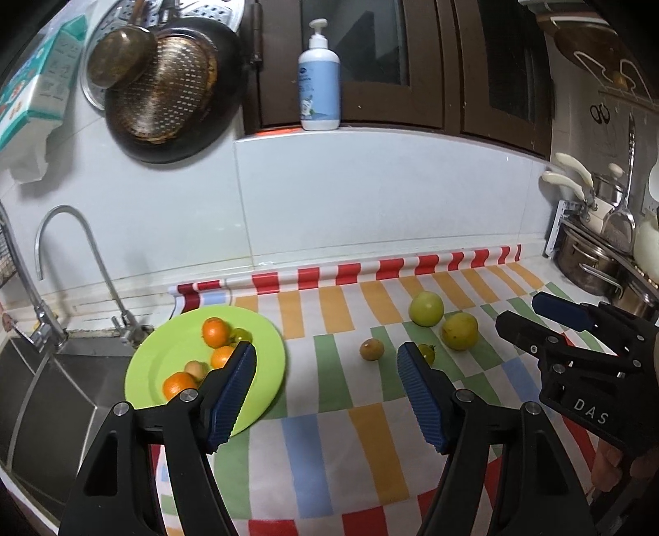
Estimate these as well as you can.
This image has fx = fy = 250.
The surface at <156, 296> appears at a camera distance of 38.8 centimetres.
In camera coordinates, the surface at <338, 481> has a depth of 17.3 centimetres.
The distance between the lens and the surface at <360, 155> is 34.1 centimetres.
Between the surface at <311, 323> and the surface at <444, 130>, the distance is 43.6 centimetres.
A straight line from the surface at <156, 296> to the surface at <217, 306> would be 14.9 centimetres long.
